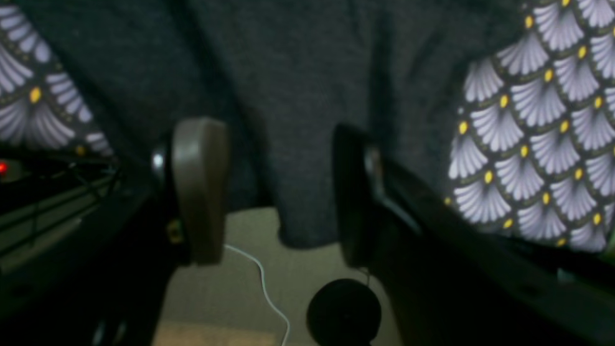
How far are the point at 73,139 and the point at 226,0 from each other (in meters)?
0.09

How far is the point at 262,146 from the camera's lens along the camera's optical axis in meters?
0.14

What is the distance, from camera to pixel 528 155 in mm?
190

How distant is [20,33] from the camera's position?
12.5cm

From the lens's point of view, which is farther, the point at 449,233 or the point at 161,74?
the point at 161,74

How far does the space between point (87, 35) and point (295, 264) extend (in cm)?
80.6

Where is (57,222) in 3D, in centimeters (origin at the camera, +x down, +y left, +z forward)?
(6.9, 34.7, 44.4)

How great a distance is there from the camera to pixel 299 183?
0.509 ft

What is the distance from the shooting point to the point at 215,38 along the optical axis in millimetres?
134

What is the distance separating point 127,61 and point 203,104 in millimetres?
34

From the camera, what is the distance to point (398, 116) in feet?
0.53

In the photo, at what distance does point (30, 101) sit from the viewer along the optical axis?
0.422ft

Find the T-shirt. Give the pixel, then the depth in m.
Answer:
[278,73], 0.146 m

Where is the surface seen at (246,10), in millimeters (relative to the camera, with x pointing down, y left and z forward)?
(-67, 25, 139)

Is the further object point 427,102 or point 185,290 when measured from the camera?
point 185,290

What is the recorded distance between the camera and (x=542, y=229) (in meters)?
0.20

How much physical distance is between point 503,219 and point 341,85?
11.3 centimetres
